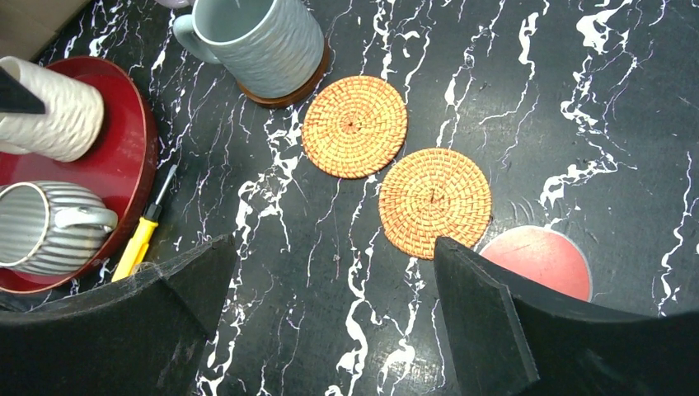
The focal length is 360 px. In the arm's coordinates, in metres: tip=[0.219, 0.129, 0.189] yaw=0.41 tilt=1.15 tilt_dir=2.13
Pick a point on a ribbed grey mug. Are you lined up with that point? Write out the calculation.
Ribbed grey mug: at (57, 220)
Where the gripper would land if it went straight down: (402, 269)
Gap right in the image ≈ -0.319 m
Gap up in the image ≈ 0.050 m
Image right, in the arm's axes = (cos(yaw), sin(yaw)) = (cos(0.41), sin(0.41)) = (0.917, 0.399)
Image up, in the arm's axes = (-sin(yaw), cos(yaw)) = (-0.399, 0.917)
Move = gap right * image right + gap up * image up = -0.319 * (0.917, 0.399) + 0.050 * (-0.399, 0.917) = (-0.312, -0.081) m
Target = tip + move = (0.219, 0.129) + (-0.312, -0.081) = (-0.093, 0.048) m
Length of the move = sqrt((-0.312)^2 + (-0.081)^2) = 0.322 m
Lined up (within 0.02 m)? 0.322 >= 0.02, so no
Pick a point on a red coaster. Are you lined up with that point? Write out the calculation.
Red coaster: at (532, 251)
Where the gripper would land if it went straight down: (402, 269)
Gap right in the image ≈ 0.106 m
Gap up in the image ≈ 0.011 m
Image right, in the arm's axes = (cos(yaw), sin(yaw)) = (cos(0.41), sin(0.41)) = (0.917, 0.399)
Image up, in the arm's axes = (-sin(yaw), cos(yaw)) = (-0.399, 0.917)
Move = gap right * image right + gap up * image up = 0.106 * (0.917, 0.399) + 0.011 * (-0.399, 0.917) = (0.093, 0.052) m
Target = tip + move = (0.219, 0.129) + (0.093, 0.052) = (0.312, 0.181) m
Length of the move = sqrt(0.093^2 + 0.052^2) = 0.107 m
Lined up (within 0.02 m)? 0.107 >= 0.02, so no
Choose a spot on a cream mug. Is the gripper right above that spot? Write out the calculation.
Cream mug: at (57, 134)
Where the gripper would land if it went straight down: (402, 269)
Gap right in the image ≈ -0.377 m
Gap up in the image ≈ 0.158 m
Image right, in the arm's axes = (cos(yaw), sin(yaw)) = (cos(0.41), sin(0.41)) = (0.917, 0.399)
Image up, in the arm's axes = (-sin(yaw), cos(yaw)) = (-0.399, 0.917)
Move = gap right * image right + gap up * image up = -0.377 * (0.917, 0.399) + 0.158 * (-0.399, 0.917) = (-0.409, -0.006) m
Target = tip + move = (0.219, 0.129) + (-0.409, -0.006) = (-0.190, 0.123) m
Length of the move = sqrt((-0.409)^2 + (-0.006)^2) = 0.409 m
Lined up (within 0.02 m)? 0.409 >= 0.02, so no
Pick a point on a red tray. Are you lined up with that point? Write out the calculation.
Red tray: at (112, 171)
Where the gripper would land if it went straight down: (402, 269)
Gap right in the image ≈ -0.351 m
Gap up in the image ≈ 0.129 m
Image right, in the arm's axes = (cos(yaw), sin(yaw)) = (cos(0.41), sin(0.41)) = (0.917, 0.399)
Image up, in the arm's axes = (-sin(yaw), cos(yaw)) = (-0.399, 0.917)
Move = gap right * image right + gap up * image up = -0.351 * (0.917, 0.399) + 0.129 * (-0.399, 0.917) = (-0.373, -0.022) m
Target = tip + move = (0.219, 0.129) + (-0.373, -0.022) = (-0.154, 0.107) m
Length of the move = sqrt((-0.373)^2 + (-0.022)^2) = 0.374 m
Lined up (within 0.02 m)? 0.374 >= 0.02, so no
